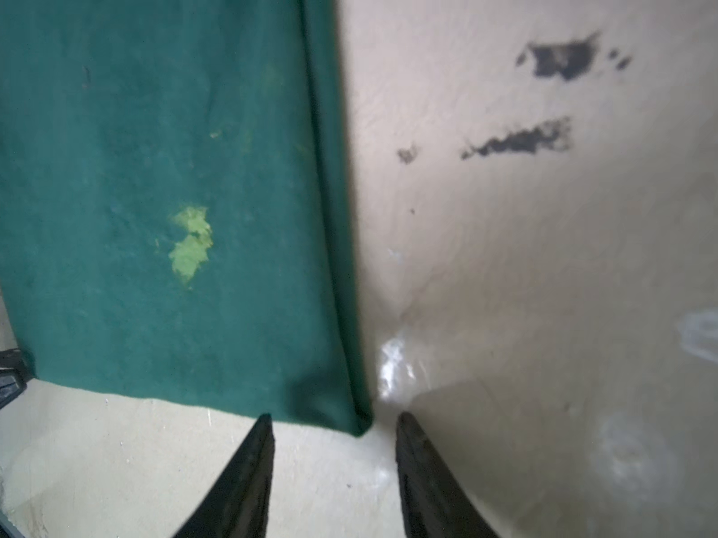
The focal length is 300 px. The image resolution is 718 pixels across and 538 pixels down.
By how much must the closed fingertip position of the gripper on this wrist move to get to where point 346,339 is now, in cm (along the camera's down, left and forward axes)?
(-2.7, -0.4, 0.8)

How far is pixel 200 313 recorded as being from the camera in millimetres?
120

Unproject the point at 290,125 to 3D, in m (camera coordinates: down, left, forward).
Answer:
(-0.043, 0.022, 0.094)

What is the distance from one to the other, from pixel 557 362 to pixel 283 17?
0.389ft

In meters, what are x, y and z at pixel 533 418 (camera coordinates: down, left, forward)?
(0.037, -0.045, 0.083)

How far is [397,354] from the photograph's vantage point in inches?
3.79

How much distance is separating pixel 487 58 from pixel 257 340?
108mm

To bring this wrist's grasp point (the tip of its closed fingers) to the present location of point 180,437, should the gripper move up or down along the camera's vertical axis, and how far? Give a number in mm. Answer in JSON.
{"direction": "down", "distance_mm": 29}

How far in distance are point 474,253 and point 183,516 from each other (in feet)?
0.617

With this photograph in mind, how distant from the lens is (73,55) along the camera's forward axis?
12.6 cm

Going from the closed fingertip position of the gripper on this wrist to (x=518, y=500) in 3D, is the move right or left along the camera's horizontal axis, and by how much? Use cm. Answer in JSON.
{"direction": "right", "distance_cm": 5.2}

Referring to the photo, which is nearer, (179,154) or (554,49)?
(554,49)

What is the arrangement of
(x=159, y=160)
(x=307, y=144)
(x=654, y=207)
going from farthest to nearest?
(x=159, y=160), (x=307, y=144), (x=654, y=207)

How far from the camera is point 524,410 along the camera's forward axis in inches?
3.30

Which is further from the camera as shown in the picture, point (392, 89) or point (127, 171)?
point (127, 171)

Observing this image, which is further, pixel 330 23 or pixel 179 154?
pixel 179 154

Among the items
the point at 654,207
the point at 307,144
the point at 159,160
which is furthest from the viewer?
the point at 159,160

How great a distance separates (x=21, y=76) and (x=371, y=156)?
20.4 cm

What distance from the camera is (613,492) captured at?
3.07 inches

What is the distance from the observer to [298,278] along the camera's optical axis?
0.334ft

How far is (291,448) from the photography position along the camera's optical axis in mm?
117

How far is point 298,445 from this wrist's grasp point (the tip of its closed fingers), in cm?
3.0

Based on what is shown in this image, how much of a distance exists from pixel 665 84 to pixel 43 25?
0.236 metres

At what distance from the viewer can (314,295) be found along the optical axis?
10.1 cm

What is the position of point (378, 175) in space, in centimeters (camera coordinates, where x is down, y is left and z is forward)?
(-2.6, -0.6, 9.2)

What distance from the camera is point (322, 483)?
11.3 centimetres

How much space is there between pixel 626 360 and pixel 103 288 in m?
0.204
